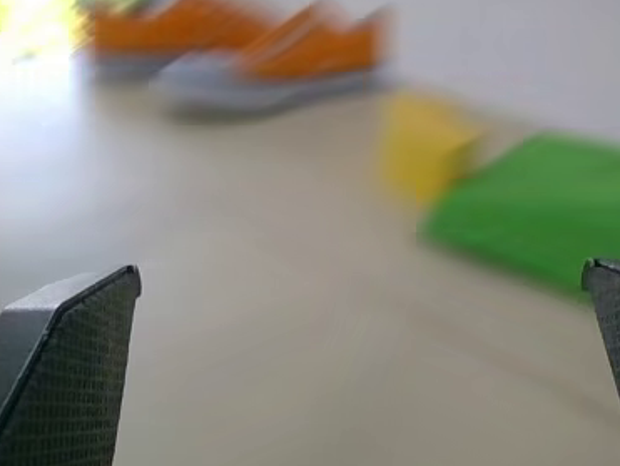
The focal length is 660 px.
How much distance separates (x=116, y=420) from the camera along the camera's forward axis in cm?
8.8

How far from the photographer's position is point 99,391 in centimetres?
8.2

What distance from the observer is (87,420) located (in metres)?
0.077

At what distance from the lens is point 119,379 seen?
0.090 m

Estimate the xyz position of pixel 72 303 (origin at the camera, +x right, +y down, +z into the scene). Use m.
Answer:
(-0.028, 0.008, 0.077)

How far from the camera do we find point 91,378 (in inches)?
3.11

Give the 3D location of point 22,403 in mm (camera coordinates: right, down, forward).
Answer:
(-28, 17, 62)

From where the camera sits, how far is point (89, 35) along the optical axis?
67.8cm

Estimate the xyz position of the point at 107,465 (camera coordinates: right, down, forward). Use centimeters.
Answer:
(-2.6, 3.0, 8.3)

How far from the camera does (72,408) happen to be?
0.073 meters

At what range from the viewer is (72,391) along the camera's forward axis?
73mm

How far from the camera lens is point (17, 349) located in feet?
0.220
